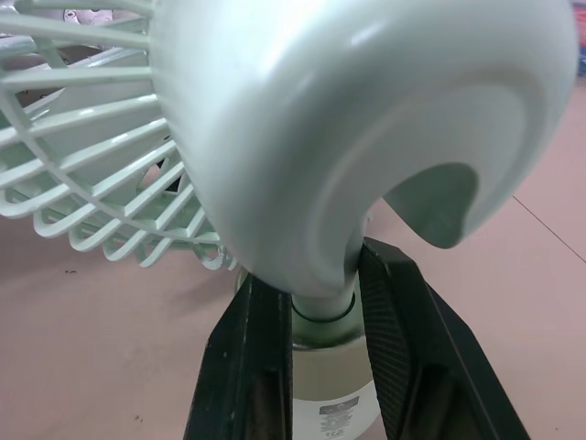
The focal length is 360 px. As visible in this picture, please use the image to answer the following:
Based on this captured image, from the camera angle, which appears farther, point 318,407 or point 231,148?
point 318,407

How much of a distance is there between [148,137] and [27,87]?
2.0cm

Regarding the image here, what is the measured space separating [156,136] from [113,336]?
17.5 cm

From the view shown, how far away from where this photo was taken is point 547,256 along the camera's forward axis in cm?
22.5

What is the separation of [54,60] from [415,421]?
0.294 feet

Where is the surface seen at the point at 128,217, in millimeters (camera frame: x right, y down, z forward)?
(-35, -1, 77)

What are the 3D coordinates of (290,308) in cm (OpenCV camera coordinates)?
(-0.1, 1.7, 6.9)

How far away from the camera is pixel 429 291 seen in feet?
0.228

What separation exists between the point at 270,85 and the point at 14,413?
226 millimetres

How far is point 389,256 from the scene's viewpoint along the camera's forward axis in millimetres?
77

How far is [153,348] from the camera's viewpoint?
0.200 metres

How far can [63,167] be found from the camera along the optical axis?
6.5cm

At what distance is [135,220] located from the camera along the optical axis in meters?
0.077

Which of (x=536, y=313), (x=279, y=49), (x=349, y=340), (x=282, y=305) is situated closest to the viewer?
(x=279, y=49)

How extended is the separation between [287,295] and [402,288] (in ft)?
0.073

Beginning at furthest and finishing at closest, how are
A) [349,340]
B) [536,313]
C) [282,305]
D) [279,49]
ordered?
[536,313] > [349,340] > [282,305] > [279,49]

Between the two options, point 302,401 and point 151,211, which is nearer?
point 151,211

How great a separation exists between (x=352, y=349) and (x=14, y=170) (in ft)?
0.288

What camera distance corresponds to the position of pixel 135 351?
19.9 cm

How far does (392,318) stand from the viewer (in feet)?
0.221

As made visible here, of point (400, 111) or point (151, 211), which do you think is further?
point (151, 211)

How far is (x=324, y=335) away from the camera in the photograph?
98 millimetres

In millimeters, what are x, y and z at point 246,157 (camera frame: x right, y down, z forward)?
(-7, -10, 54)
